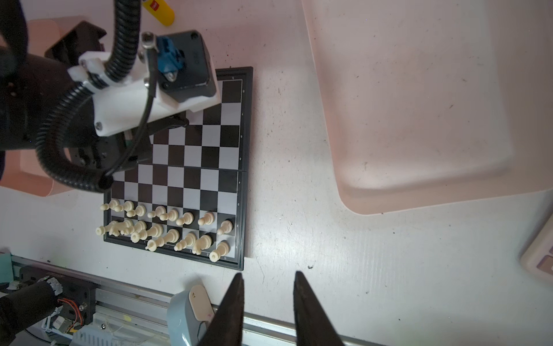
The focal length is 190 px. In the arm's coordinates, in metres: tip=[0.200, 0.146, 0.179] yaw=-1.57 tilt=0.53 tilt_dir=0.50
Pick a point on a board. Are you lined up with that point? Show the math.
Board: pixel (193, 178)
Going straight down, the gripper lands at: (299, 212)
Gap right in the image ≈ -0.146 m
Gap up in the image ≈ 0.043 m
Image right, in the arm's axes = (cos(yaw), sin(yaw)) = (cos(-1.57), sin(-1.57)) = (0.001, -1.000)
Image up, in the arm's axes = (-sin(yaw), cos(yaw)) = (1.000, 0.001)
Move = gap right × image right + gap up × image up = -0.146 × (0.001, -1.000) + 0.043 × (1.000, 0.001) = (0.043, 0.146) m
New position = tip + move = (0.200, 0.146) + (0.043, 0.146) = (0.243, 0.292) m
Length of the move = √(0.043² + 0.146²) = 0.152 m
Lined up (within 0.02 m)? 0.152 ≥ 0.02, so no
